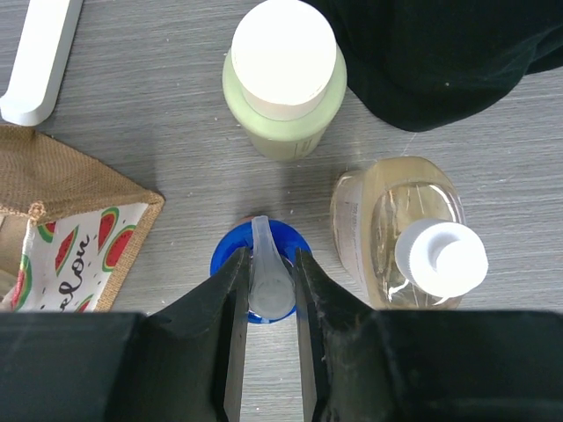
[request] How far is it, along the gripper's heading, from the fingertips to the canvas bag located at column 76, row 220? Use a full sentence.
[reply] The along-axis distance from the fingertips to the canvas bag located at column 76, row 220 works out to 4.5 cm.
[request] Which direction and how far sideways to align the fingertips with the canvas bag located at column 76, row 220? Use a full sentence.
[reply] The lateral move that lines the hand up with the canvas bag located at column 76, row 220 is 11.6 cm to the left.
